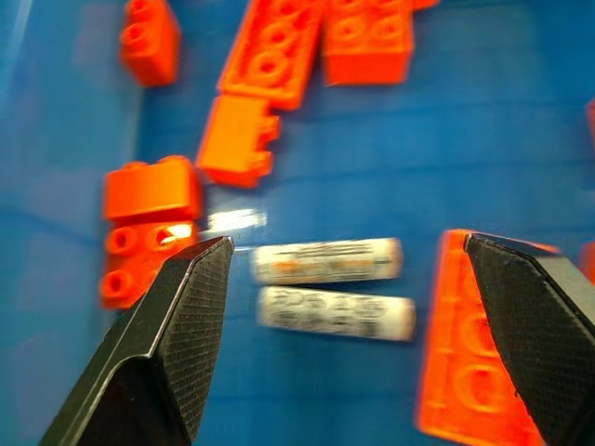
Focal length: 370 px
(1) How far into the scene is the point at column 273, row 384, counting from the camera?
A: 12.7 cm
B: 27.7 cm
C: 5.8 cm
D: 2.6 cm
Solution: A
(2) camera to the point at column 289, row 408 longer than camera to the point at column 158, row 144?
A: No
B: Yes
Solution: A
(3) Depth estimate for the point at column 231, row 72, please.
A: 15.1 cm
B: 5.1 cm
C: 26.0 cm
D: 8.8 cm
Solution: A
